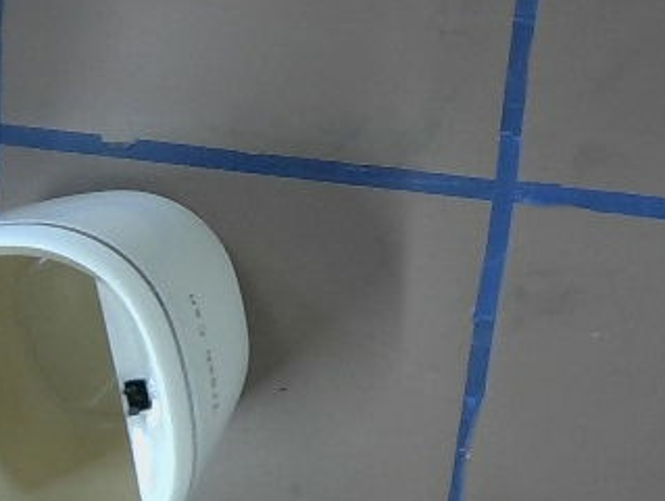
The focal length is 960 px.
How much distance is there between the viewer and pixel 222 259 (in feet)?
1.444

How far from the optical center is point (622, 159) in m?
0.430

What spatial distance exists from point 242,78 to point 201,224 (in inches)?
2.74

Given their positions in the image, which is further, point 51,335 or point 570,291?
point 51,335

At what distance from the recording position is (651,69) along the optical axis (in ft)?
1.378

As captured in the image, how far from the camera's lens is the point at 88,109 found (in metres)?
0.458

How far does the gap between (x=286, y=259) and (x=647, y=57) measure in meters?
0.190

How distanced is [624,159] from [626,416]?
0.124 meters

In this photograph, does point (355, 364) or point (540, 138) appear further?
point (355, 364)

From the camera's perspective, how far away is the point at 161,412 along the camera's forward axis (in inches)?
13.36

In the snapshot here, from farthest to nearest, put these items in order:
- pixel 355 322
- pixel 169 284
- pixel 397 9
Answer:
pixel 355 322 → pixel 397 9 → pixel 169 284

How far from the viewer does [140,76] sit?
451mm

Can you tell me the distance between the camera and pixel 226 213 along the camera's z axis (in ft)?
1.509

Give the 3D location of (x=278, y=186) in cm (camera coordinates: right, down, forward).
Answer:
(-2.5, -3.0, 45.4)

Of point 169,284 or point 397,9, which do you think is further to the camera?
point 397,9

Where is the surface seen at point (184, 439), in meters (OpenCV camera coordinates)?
(-0.052, 0.066, 0.343)

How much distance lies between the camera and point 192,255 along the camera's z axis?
40.6 centimetres

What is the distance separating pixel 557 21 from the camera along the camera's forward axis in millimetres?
421

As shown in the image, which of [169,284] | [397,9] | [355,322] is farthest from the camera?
[355,322]

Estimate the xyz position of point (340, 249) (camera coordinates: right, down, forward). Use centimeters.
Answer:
(0.4, -0.1, 45.7)

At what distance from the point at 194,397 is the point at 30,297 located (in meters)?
0.162

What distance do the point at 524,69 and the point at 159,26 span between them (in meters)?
0.167
